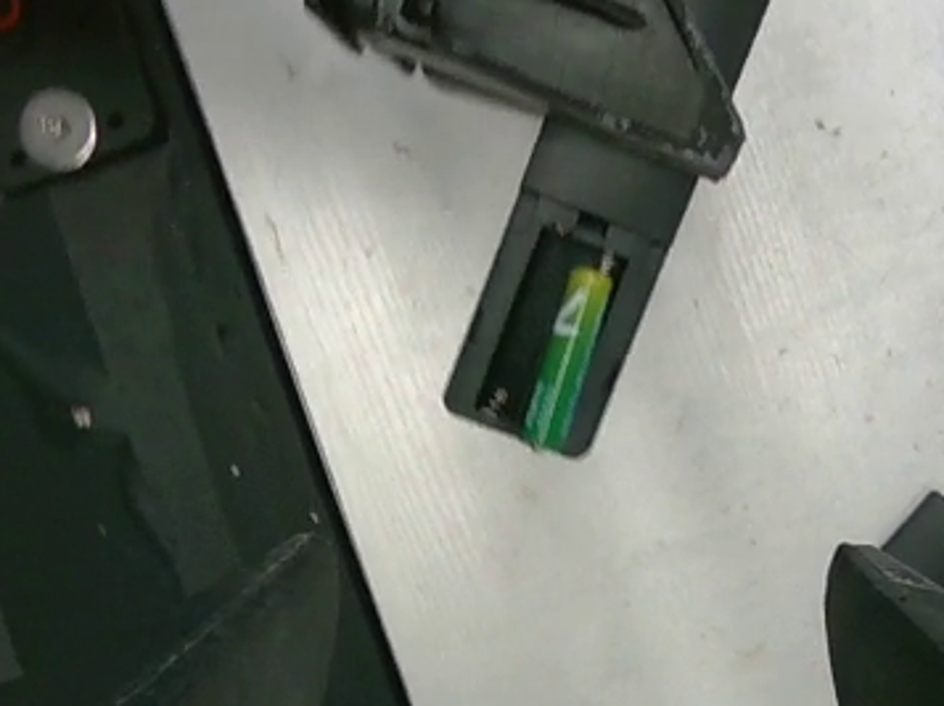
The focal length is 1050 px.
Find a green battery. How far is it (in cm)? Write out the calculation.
Position in the image: (577, 331)
Edges: (541, 447), (595, 267)
Size in the image = √((595 − 541)² + (447 − 267)²) = 188 px
Actual size ≈ 4.3 cm
Depth = focal length × actual size / size in the image = 1050 × 4.3 / 188 = 24.0 cm
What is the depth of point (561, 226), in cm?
24.0
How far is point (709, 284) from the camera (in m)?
0.38
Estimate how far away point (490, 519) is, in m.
0.39
